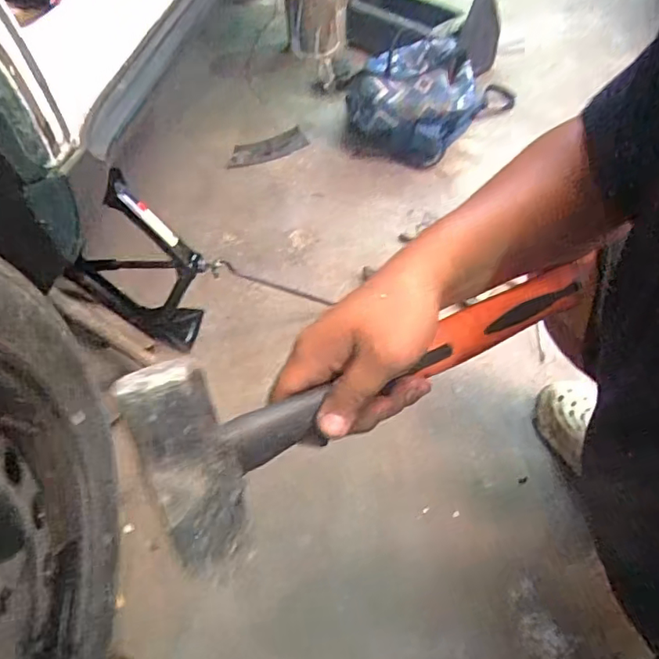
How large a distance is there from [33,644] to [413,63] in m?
1.473

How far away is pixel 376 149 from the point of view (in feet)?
4.736

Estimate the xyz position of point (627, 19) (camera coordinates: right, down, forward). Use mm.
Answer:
(984, -1023, 1834)

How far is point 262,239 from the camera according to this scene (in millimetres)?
1231

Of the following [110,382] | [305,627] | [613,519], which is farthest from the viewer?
[110,382]

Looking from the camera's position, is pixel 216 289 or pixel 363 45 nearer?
pixel 216 289

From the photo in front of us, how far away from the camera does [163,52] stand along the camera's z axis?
0.846 metres

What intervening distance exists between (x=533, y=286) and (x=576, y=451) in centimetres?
50.5

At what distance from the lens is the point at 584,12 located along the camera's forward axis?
1818mm

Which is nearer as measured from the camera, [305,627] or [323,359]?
[323,359]

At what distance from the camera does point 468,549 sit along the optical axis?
81.3cm

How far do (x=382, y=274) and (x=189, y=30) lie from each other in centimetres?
77.9

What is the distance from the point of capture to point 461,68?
4.644 ft

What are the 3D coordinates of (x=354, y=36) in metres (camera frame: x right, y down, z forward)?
(0.080, -0.945, 1.790)

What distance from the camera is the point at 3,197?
21.00 inches

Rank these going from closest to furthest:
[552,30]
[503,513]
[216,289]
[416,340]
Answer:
[416,340] < [503,513] < [216,289] < [552,30]

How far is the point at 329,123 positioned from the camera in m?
1.558

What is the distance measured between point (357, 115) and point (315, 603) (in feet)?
3.598

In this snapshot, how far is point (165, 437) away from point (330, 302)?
79.4 cm

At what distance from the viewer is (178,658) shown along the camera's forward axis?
726 millimetres

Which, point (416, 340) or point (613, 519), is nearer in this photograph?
point (416, 340)

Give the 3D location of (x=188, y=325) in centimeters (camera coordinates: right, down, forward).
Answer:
(-27.4, -0.7, 107.5)

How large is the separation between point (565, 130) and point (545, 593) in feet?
1.998
